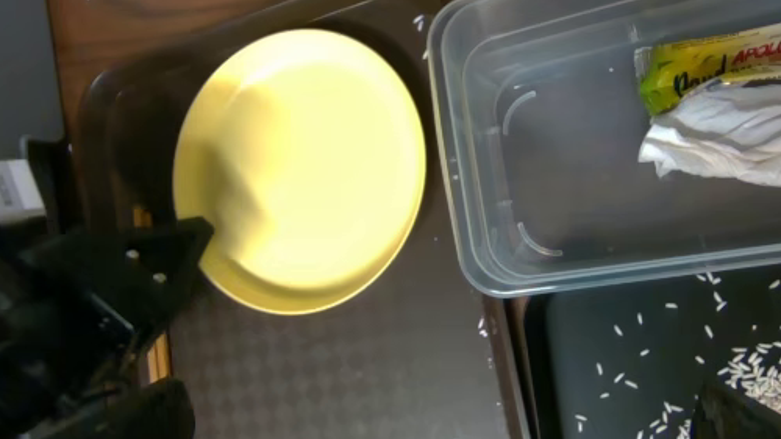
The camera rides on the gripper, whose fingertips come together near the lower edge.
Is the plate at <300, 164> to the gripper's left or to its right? left
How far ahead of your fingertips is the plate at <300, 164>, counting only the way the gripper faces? about 267 millimeters
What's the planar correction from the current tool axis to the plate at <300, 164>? left by 95 millimeters / down by 28 millimeters
